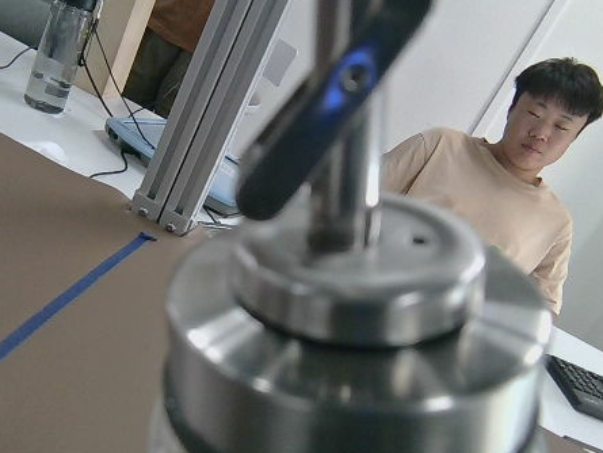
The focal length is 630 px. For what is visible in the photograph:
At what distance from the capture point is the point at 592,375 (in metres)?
1.134

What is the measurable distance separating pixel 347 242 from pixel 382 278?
0.052 feet

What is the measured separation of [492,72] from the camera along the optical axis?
94.48 inches

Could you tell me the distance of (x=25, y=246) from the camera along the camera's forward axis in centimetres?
50.3

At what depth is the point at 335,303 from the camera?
5.71 inches

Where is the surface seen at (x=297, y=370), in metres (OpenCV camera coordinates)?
(-0.001, 0.033, 0.144)

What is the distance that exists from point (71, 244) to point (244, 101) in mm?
206

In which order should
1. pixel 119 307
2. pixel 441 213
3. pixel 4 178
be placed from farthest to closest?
1. pixel 4 178
2. pixel 119 307
3. pixel 441 213

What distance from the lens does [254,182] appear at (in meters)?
0.149

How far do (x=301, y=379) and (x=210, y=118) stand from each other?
479 millimetres

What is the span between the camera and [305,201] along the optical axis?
0.168 meters

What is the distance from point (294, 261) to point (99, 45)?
1207 mm

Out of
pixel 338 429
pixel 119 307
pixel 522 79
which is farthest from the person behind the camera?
pixel 522 79

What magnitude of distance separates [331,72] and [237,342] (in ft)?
0.220

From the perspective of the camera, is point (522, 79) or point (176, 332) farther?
point (522, 79)

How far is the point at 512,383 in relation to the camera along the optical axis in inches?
6.01

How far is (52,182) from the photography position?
620 millimetres

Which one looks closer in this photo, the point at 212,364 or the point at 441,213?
the point at 212,364

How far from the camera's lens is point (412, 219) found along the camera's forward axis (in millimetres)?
182

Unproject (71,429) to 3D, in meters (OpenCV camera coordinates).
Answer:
(-0.137, 0.121, 0.362)

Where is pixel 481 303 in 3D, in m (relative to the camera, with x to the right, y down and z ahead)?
(0.048, 0.020, 0.169)

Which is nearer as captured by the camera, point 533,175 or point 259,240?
point 259,240

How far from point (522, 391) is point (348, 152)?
0.073m
